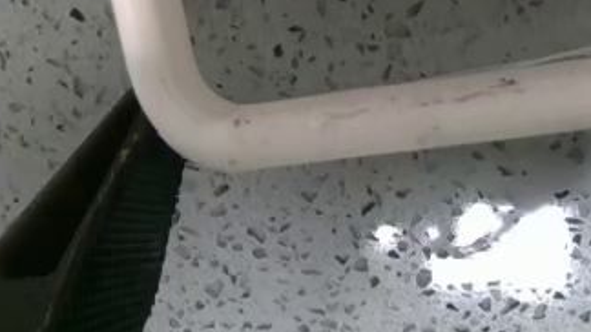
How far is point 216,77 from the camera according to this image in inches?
5.50

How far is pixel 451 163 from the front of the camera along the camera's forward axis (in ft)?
0.446

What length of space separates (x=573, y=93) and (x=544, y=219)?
0.196ft

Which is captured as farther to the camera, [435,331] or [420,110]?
[435,331]

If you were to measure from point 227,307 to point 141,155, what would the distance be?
7.3 centimetres

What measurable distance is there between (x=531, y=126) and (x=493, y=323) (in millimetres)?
76

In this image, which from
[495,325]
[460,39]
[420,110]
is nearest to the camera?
[420,110]

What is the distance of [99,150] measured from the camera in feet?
0.309

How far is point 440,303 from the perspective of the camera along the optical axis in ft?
0.485

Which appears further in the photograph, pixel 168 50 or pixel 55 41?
pixel 55 41

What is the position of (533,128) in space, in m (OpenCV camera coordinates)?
(0.037, -0.006, 0.088)

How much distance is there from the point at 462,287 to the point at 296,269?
0.136 feet

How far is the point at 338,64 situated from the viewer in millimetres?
133

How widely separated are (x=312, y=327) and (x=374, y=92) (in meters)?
0.082

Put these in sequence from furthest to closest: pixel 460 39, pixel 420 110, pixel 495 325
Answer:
1. pixel 495 325
2. pixel 460 39
3. pixel 420 110

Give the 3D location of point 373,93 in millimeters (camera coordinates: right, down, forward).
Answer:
(13, -12, 93)

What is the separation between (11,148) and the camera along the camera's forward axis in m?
0.156

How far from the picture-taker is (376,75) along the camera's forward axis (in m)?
0.133

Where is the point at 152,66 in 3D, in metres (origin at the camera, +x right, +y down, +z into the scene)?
(-0.022, -0.016, 0.095)

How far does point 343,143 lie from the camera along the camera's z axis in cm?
9.4

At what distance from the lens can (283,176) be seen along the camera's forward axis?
0.145 m

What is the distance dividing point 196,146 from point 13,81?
2.98 inches

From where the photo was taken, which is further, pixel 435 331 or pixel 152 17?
pixel 435 331
